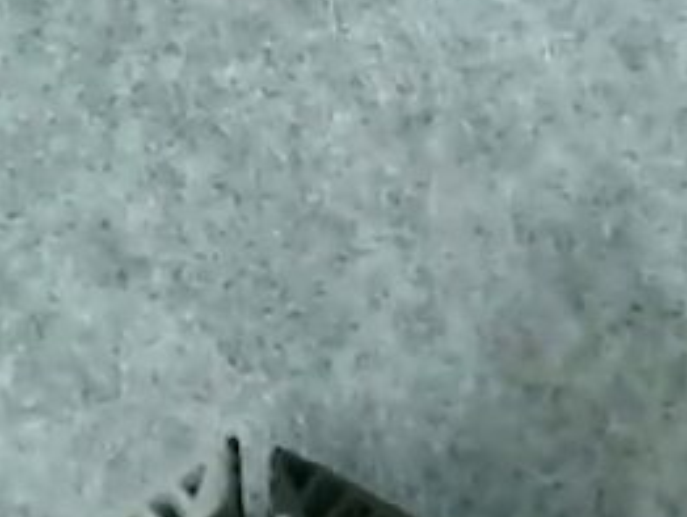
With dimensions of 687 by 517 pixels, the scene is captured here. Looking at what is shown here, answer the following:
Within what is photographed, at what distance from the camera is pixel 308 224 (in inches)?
6.00

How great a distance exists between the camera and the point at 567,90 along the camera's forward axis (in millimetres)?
161

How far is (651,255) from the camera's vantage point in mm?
161

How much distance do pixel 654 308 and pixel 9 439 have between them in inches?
3.37

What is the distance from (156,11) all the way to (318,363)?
1.92 inches

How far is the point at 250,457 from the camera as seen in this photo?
0.147 meters

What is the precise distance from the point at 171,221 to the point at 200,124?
1.3 centimetres

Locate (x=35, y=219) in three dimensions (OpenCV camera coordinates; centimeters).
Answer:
(-3.8, -0.5, 14.6)

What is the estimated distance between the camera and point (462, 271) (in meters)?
0.155

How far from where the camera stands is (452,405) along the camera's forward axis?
0.501 feet

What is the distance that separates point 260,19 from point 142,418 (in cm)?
5.3

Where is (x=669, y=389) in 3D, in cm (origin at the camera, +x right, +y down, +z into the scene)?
(4.4, 1.8, 15.9)

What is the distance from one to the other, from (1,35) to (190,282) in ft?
0.123

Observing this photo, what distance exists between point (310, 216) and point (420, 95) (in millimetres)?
22

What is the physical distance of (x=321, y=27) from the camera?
0.512 feet

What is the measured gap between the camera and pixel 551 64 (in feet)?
0.529

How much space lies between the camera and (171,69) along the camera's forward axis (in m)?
0.152

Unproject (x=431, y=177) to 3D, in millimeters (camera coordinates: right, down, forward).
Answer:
(12, -11, 156)
